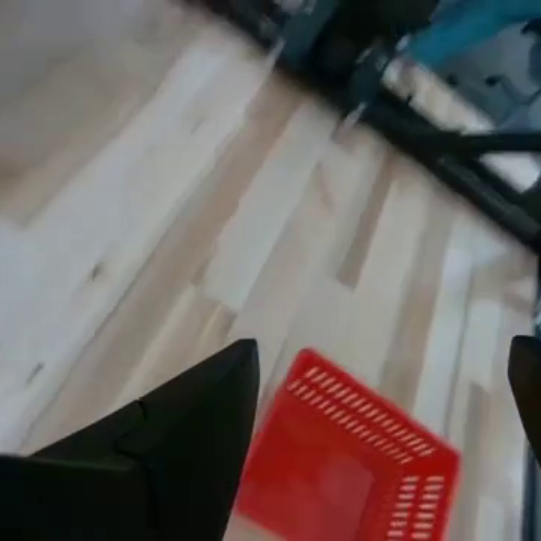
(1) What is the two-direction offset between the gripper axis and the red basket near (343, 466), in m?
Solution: 0.008 metres to the left, 0.208 metres down
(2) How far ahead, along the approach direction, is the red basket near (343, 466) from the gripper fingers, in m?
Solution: 0.202 metres
